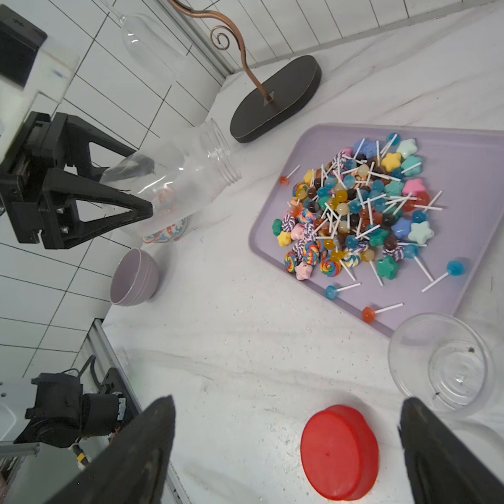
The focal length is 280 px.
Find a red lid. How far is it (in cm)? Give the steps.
Location: (337, 443)
Edges: (300, 452), (378, 452)
Size in the image = 378 - 300 = 78 px
Real size ≈ 7.2 cm
Depth = focal length × real size / size in the image = 280 × 7.2 / 78 = 25.8 cm
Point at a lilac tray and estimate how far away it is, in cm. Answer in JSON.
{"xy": [472, 161], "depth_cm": 30.0}
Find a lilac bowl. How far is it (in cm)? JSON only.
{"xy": [136, 292], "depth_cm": 54.7}
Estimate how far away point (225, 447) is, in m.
0.362
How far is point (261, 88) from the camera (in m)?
0.537
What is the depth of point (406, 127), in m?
0.368
